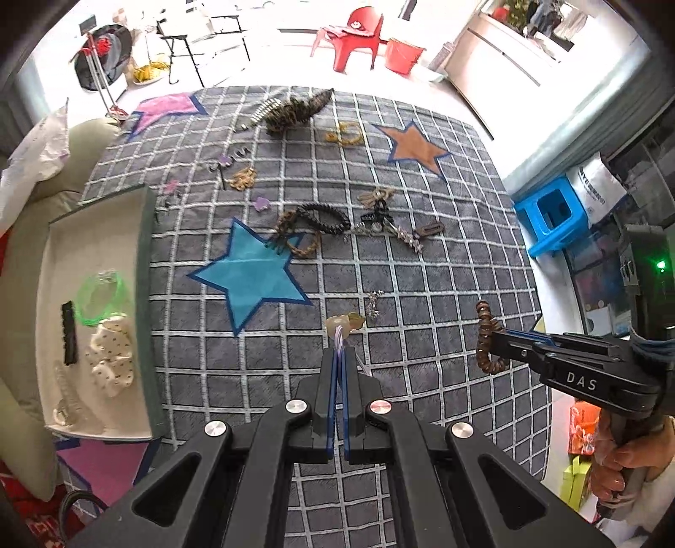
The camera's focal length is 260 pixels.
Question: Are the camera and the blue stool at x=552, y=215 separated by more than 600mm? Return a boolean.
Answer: true

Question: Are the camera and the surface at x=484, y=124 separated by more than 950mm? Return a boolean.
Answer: true

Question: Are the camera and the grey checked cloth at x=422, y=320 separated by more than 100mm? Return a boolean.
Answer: true

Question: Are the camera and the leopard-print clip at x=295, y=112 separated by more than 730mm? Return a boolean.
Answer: false

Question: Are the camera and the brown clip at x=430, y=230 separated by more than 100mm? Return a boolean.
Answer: true

